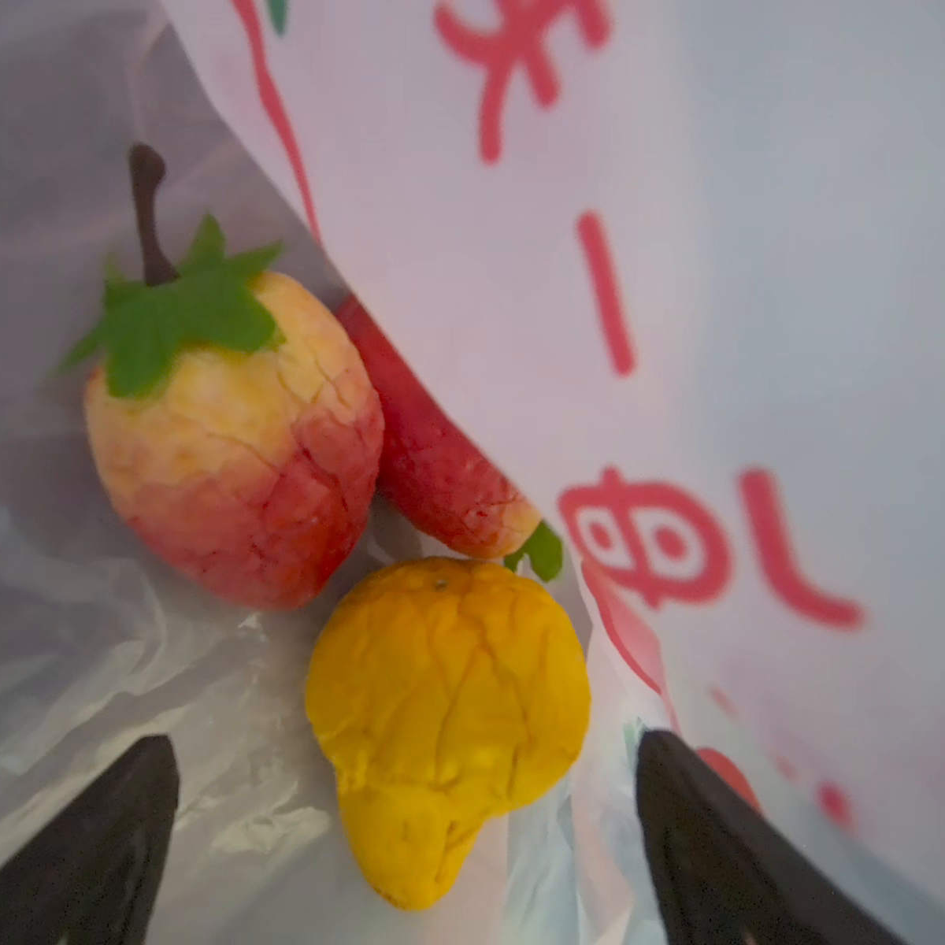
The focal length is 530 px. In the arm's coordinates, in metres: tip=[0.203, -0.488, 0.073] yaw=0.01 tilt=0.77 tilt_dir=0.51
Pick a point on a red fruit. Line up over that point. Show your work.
Red fruit: pixel (435, 467)
Going straight down, the gripper lands at: (254, 662)
Error right in the picture ≈ 0.029 m
Error up in the picture ≈ 0.047 m
Picture right, in the arm's axes = (cos(yaw), sin(yaw)) = (cos(0.01), sin(0.01)) = (1.000, 0.010)
Picture up, in the arm's axes = (-sin(yaw), cos(yaw)) = (-0.010, 1.000)
Move = error right × picture right + error up × picture up = 0.029 × (1.000, 0.010) + 0.047 × (-0.010, 1.000) = (0.029, 0.047) m
Target = tip + move = (0.203, -0.488) + (0.029, 0.047) = (0.232, -0.441) m
Distance to move = √(0.029² + 0.047²) = 0.055 m
Lined up before the move (within 0.02 m)? 0.055 ≥ 0.02, so no
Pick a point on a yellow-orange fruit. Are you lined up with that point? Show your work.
Yellow-orange fruit: pixel (447, 680)
Going straight down, the gripper lands at: (254, 662)
Error right in the picture ≈ 0.022 m
Error up in the picture ≈ 0.006 m (measured in the arm's xy plane; from this camera angle, the point appears below the landing spot)
Picture right, in the arm's axes = (cos(yaw), sin(yaw)) = (cos(0.01), sin(0.01)) = (1.000, 0.010)
Picture up, in the arm's axes = (-sin(yaw), cos(yaw)) = (-0.010, 1.000)
Move = error right × picture right + error up × picture up = 0.022 × (1.000, 0.010) + 0.006 × (-0.010, 1.000) = (0.022, 0.006) m
Target = tip + move = (0.203, -0.488) + (0.022, 0.006) = (0.225, -0.482) m
Distance to move = √(0.022² + 0.006²) = 0.023 m
Lined up (within 0.02 m)? 0.023 ≥ 0.02, so no
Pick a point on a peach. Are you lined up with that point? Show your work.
Peach: pixel (235, 457)
Going straight down, the gripper lands at: (254, 662)
Error right in the picture ≈ -0.018 m
Error up in the picture ≈ 0.052 m
Picture right, in the arm's axes = (cos(yaw), sin(yaw)) = (cos(0.01), sin(0.01)) = (1.000, 0.010)
Picture up, in the arm's axes = (-sin(yaw), cos(yaw)) = (-0.010, 1.000)
Move = error right × picture right + error up × picture up = -0.018 × (1.000, 0.010) + 0.052 × (-0.010, 1.000) = (-0.019, 0.052) m
Target = tip + move = (0.203, -0.488) + (-0.019, 0.052) = (0.184, -0.436) m
Distance to move = √((-0.019)² + 0.052²) = 0.055 m
Lined up (within 0.02 m)? 0.055 ≥ 0.02, so no
